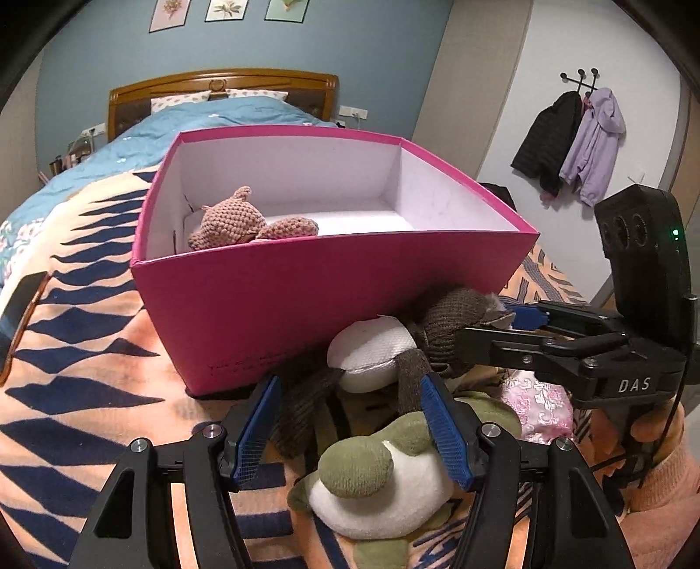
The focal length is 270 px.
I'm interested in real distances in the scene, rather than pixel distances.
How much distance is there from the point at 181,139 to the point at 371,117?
7.393 feet

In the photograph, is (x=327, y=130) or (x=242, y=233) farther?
(x=327, y=130)

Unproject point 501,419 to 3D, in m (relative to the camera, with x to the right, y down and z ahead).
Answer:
(0.078, 0.058, 0.117)

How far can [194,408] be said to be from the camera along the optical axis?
0.453 ft

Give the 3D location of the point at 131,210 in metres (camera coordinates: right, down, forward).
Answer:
(-0.307, -0.136, 0.260)

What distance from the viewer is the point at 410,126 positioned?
6.655 ft

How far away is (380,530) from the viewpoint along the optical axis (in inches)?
3.57

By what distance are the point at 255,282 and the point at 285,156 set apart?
9.75 inches

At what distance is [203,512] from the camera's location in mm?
41

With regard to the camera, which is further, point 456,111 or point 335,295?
point 456,111

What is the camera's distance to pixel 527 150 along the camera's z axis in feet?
3.701

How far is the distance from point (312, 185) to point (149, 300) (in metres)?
0.291

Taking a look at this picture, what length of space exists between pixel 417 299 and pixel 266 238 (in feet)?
0.384

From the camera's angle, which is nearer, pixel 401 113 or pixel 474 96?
pixel 474 96

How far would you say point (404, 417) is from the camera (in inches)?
4.43

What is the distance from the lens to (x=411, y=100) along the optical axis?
1.824m

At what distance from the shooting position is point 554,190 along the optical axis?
41.32 inches

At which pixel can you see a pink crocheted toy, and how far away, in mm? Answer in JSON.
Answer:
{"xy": [236, 221], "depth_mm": 188}
